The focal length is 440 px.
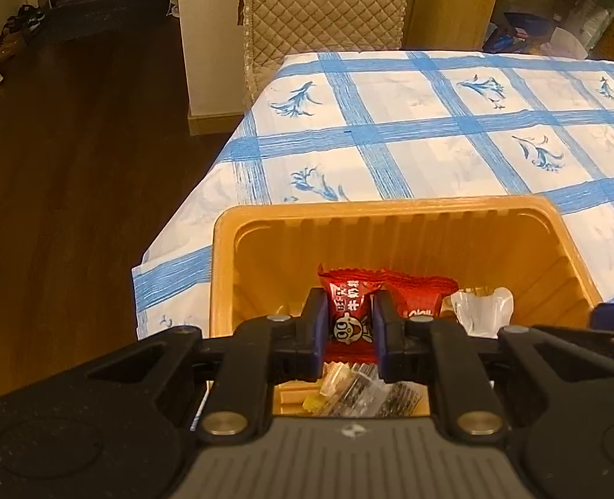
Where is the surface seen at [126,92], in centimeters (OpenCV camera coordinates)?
(-78.1, -63.5, 164.6)

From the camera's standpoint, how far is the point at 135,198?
1314 mm

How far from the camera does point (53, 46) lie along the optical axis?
1.918 m

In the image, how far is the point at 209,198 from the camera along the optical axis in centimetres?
33.7

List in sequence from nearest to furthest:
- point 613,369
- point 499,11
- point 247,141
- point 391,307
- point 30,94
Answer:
point 613,369 < point 391,307 < point 247,141 < point 499,11 < point 30,94

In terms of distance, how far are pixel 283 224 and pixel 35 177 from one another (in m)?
1.501

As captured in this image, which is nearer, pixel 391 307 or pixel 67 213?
pixel 391 307

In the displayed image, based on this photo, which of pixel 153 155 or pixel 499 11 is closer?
pixel 499 11

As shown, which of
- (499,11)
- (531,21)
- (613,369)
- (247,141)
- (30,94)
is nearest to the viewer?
(613,369)

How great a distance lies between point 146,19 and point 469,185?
232.9 centimetres

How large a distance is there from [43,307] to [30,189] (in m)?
0.499

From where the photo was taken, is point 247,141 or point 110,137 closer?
point 247,141

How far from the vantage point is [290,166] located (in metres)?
0.359

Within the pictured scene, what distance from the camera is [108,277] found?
1145mm

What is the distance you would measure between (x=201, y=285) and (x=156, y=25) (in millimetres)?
2224

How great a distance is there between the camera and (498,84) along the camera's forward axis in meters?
0.453

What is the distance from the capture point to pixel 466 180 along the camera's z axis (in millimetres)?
357

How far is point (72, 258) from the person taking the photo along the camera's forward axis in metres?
1.173

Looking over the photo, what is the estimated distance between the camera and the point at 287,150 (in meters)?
0.370

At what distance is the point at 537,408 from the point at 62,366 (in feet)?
3.868

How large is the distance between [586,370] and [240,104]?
1.491 m

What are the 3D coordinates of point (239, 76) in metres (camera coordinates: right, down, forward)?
(-0.234, -0.562, 1.342)

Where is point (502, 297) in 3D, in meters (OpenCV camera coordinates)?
(0.123, 0.034, 0.257)
